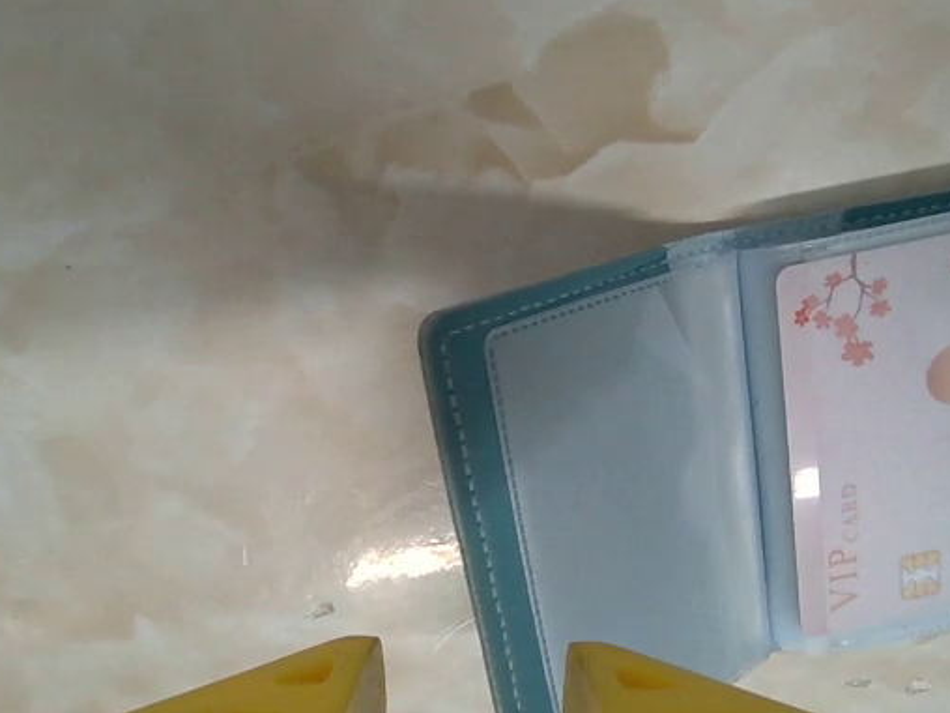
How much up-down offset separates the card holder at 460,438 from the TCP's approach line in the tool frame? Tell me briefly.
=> Should be 13 millimeters up.
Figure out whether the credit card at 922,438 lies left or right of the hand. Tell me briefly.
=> Right, no doubt.
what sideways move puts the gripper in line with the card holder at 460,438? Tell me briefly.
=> Looks like 3 millimeters to the left.
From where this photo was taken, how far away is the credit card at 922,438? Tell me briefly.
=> 154 millimeters, roughly.
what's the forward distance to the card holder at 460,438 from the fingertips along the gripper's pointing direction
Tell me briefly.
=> 39 millimeters ahead.
